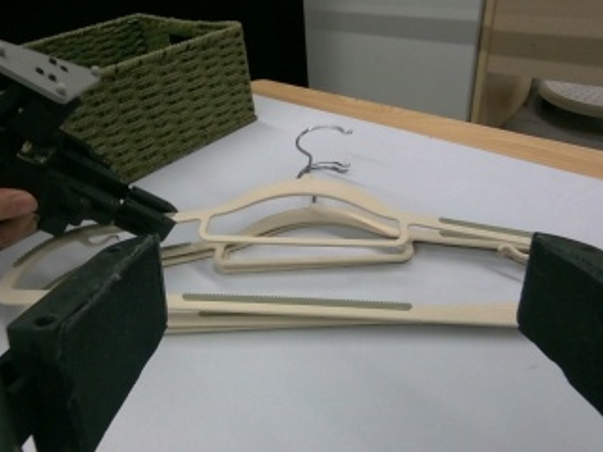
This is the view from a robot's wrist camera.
Estimate how far point (438, 358) lies from point (98, 36) in the physical scene.
(A) 0.633 m
(B) 1.745 m
(C) 2.898 m
(D) 1.051 m
A
Which is nearest the camera out of point (97, 149) and point (571, 311)?
(A) point (97, 149)
(B) point (571, 311)
B
Depth estimate for point (438, 358), please.
(A) 0.239 m
(B) 0.355 m
A
Tell me the distance between the camera and point (468, 426).
(A) 0.207 m
(B) 0.380 m
(C) 0.697 m
A
Order point (517, 196) and point (349, 117) by distance to the camera: which is closest?
(A) point (517, 196)
(B) point (349, 117)
A
How far away does point (98, 36) sit from the point where this was shot?
(A) 0.601 m
(B) 0.398 m
A
